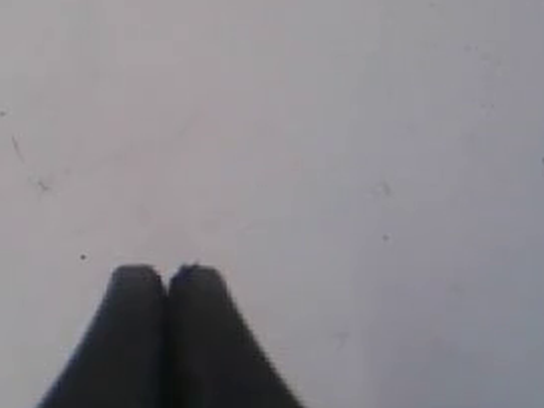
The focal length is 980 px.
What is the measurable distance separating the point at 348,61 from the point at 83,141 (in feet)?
0.244

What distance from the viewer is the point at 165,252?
0.236m

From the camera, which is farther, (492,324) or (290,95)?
(290,95)

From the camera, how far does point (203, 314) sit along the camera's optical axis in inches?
4.08

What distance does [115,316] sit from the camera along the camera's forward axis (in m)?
0.102

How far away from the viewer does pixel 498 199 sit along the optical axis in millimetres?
242

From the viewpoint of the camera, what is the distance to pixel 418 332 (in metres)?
0.224

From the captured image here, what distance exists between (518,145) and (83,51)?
0.388ft

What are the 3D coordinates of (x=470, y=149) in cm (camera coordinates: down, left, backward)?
(-1.4, -4.8, -25.0)

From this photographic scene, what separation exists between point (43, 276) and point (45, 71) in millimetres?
65

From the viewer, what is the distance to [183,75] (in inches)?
10.53

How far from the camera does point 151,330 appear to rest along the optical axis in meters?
0.099

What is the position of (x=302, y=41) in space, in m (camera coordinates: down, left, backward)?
(-0.045, -0.009, -0.273)

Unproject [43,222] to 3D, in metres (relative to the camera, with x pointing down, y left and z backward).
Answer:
(0.005, 0.056, -0.242)

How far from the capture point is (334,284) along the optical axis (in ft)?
0.756

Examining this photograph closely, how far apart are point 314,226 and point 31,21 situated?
0.108 metres

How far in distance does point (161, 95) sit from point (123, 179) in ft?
0.094

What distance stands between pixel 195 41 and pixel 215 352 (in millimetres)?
189

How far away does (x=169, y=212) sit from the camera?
243 millimetres

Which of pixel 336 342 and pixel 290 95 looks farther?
pixel 290 95
